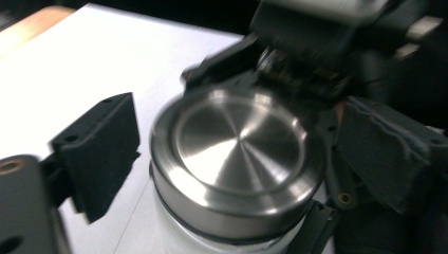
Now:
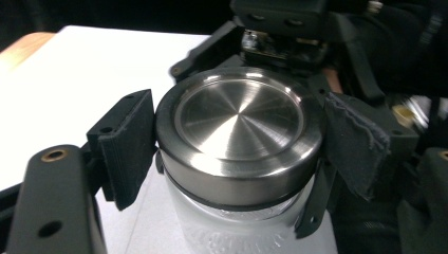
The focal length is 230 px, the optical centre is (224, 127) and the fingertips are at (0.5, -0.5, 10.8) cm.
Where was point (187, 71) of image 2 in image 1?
[199, 78]
